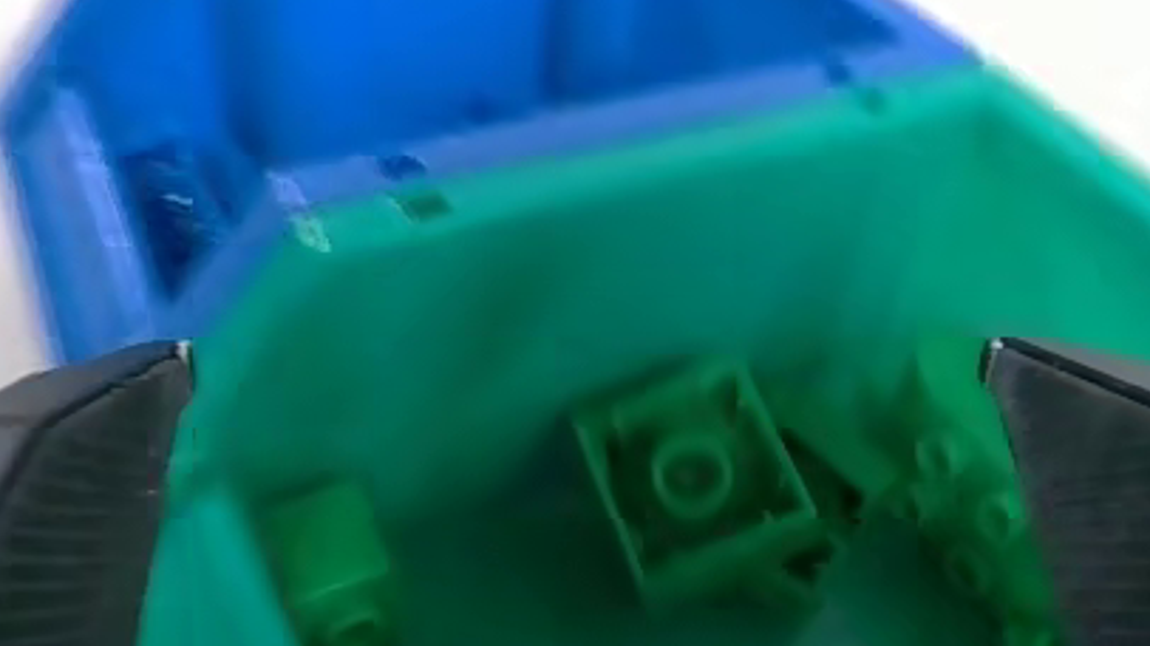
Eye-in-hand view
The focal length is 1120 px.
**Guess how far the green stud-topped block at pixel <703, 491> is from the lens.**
Approximately 8.0 inches

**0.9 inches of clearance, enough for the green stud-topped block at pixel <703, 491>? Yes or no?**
No

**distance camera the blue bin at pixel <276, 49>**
Approximately 10.6 inches

